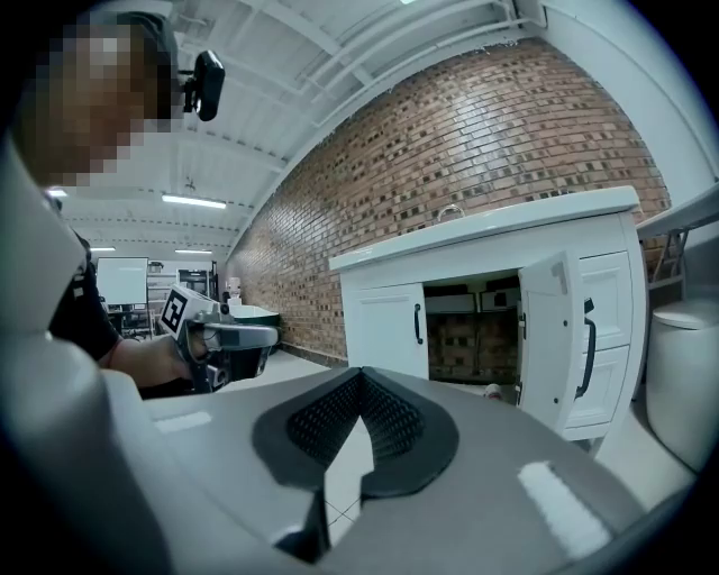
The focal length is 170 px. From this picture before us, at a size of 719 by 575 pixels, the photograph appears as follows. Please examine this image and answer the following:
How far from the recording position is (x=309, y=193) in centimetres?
170.0

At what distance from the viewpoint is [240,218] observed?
3557mm

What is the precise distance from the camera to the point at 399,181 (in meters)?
1.009

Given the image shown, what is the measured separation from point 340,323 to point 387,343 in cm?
89.0

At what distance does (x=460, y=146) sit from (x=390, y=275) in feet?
2.999

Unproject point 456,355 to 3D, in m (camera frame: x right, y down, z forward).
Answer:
(0.514, 0.375, 0.803)

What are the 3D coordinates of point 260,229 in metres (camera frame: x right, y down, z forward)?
(-1.876, -1.043, 2.803)

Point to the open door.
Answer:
[549,338]

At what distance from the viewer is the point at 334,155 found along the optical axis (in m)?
1.431

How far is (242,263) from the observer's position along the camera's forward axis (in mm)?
3835

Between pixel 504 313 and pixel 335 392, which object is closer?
pixel 335 392

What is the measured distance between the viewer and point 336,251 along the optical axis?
143.0cm

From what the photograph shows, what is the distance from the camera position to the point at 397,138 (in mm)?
984

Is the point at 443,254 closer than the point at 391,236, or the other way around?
the point at 443,254

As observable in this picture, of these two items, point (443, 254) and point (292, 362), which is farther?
point (292, 362)

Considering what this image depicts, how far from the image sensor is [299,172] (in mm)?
1881

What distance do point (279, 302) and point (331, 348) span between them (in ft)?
3.876

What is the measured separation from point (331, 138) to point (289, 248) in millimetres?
1360
